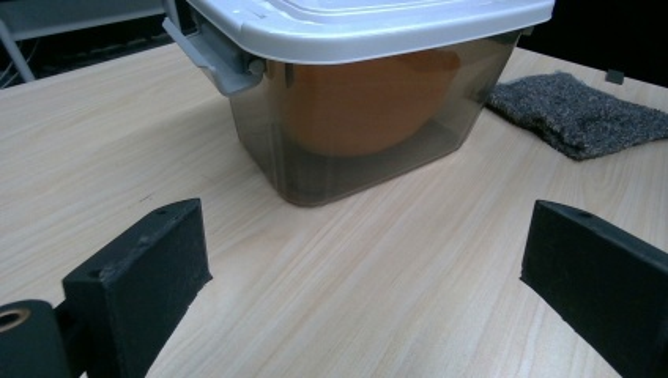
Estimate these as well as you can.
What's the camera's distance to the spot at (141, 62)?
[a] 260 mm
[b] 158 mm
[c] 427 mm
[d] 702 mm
c
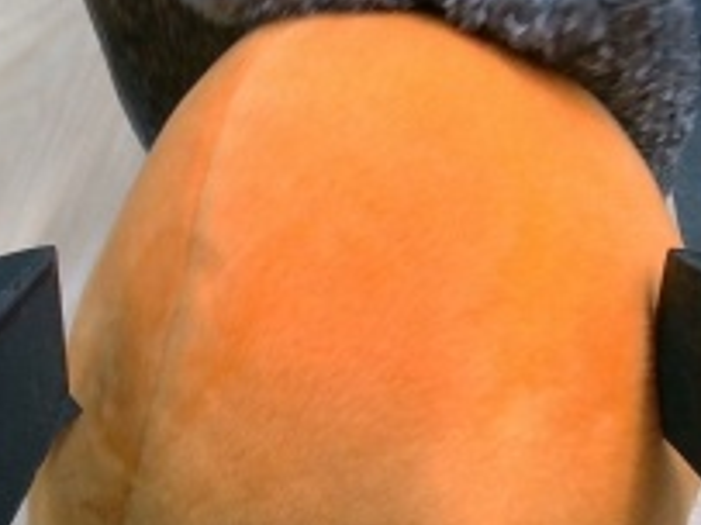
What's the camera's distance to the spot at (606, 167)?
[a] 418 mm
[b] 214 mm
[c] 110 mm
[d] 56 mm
c
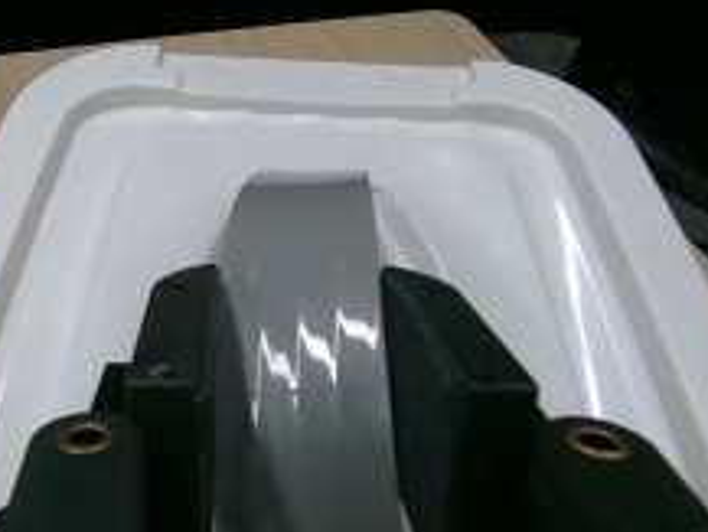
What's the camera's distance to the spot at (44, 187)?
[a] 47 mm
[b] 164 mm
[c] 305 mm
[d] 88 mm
b
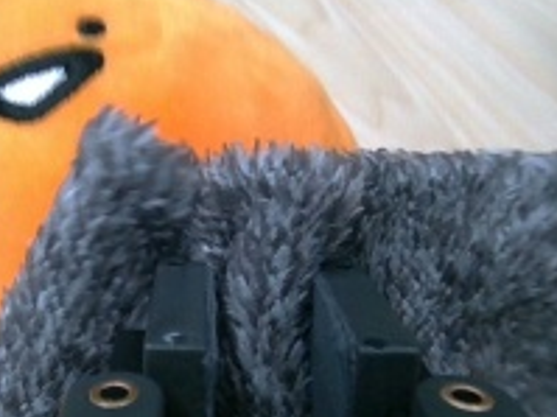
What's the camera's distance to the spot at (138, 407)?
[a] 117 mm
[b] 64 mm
b
